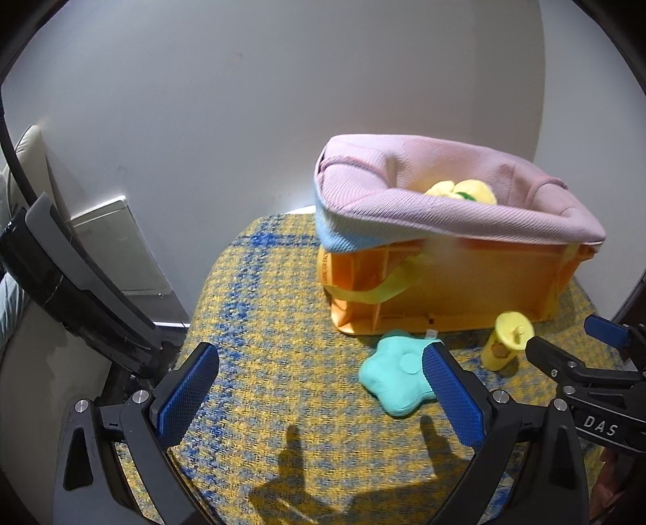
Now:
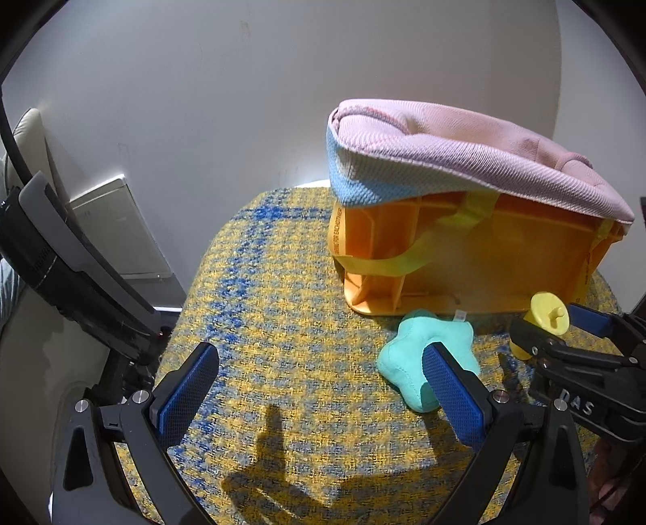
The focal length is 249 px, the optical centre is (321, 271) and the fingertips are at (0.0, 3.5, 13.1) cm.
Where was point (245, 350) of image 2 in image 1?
[247, 366]
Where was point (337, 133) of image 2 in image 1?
[321, 189]
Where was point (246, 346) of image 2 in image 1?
[249, 362]
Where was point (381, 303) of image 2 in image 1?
[363, 324]
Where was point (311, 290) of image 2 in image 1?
[303, 313]
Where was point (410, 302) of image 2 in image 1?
[388, 323]
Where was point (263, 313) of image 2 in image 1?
[262, 334]
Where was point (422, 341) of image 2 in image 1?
[397, 357]
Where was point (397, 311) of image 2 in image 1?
[376, 331]
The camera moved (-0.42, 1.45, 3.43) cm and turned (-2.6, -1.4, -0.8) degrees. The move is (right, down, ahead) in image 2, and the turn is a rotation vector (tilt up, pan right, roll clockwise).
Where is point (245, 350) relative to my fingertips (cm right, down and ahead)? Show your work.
Match in image 1: (247, 366)
Lens distortion: small
With the camera's turn undone = (247, 366) rotated by (2.6, 1.4, 0.8) degrees = (253, 352)
Disparity in x = 253 - 245 = 8 px, too small to triangulate
Depth ≈ 18.3 cm
Right of the camera ≈ -6.0 cm
Down from the camera ≈ 6.2 cm
From the fingertips = (right, down, depth) - fingertips = (-6.0, 6.2, 18.3) - (0.0, 3.5, 13.1) = (-6.0, 2.7, 5.2) cm
Would the fingertips close on that exact spot? no
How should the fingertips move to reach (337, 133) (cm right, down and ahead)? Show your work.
Match in image 1: (321, 189)
Lens distortion: too large to triangulate
Depth ≈ 12.3 cm
Right of the camera ≈ 0.9 cm
Down from the camera ≈ -7.6 cm
From the fingertips = (right, down, depth) - fingertips = (0.9, -7.6, 12.3) - (0.0, 3.5, 13.1) = (0.9, -11.1, -0.8) cm
Would the fingertips close on that exact spot? no
